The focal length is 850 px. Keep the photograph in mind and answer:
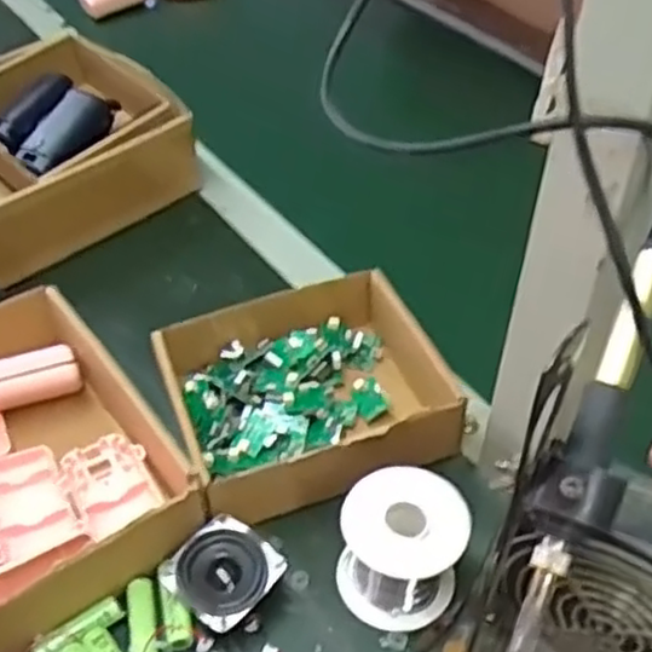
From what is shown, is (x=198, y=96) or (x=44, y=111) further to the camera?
(x=198, y=96)

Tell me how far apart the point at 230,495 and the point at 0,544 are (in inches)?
5.32

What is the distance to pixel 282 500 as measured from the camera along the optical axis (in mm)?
492

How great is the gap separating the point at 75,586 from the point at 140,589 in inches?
1.52

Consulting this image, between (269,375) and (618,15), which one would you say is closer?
(618,15)

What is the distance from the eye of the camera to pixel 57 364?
0.542 meters

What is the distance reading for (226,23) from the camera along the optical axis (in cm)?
107.4

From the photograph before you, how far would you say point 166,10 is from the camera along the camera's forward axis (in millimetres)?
1058

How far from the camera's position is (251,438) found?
20.45 inches

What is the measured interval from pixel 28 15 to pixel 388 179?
0.457 m

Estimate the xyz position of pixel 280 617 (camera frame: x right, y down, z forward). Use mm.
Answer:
(-25, 161, 459)

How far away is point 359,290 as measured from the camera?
1.920 ft

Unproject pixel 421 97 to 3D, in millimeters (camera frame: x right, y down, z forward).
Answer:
(126, -302, 1144)

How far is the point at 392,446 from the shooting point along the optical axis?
1.615ft

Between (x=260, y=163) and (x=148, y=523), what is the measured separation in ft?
2.259

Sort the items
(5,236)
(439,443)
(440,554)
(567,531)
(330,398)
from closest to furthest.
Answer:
(567,531) < (440,554) < (439,443) < (330,398) < (5,236)

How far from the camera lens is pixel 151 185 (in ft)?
2.279

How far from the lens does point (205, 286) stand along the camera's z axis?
2.152ft

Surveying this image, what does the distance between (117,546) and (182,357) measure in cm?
15.3

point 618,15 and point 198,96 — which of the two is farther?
point 198,96

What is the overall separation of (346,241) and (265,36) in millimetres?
270

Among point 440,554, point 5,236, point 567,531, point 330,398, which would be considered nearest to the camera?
point 567,531

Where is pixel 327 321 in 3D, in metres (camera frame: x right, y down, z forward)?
(0.001, -0.003, 0.591)
